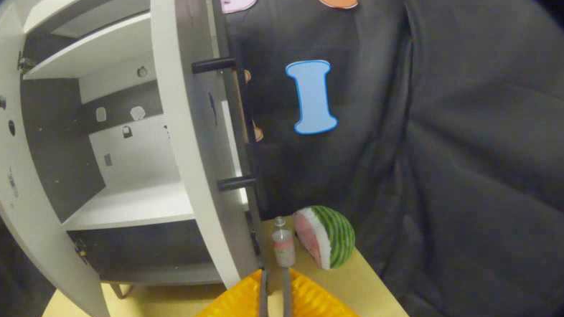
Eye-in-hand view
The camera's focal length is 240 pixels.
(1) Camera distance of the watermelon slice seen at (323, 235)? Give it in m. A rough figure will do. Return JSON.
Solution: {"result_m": 0.48}
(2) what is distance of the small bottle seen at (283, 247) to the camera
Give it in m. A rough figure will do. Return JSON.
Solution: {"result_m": 0.49}
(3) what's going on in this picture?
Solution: a gripper with orange fingers is by an open white cabinet, with a small clear bottle and a piece of watermelon on a yellow surface in front of a black backdrop.
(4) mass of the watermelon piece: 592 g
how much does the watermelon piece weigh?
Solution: the watermelon piece weighs 592 g.
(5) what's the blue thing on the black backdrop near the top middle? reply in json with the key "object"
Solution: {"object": "blue letter i cutout"}
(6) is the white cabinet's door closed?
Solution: no, the cabinet door is open.
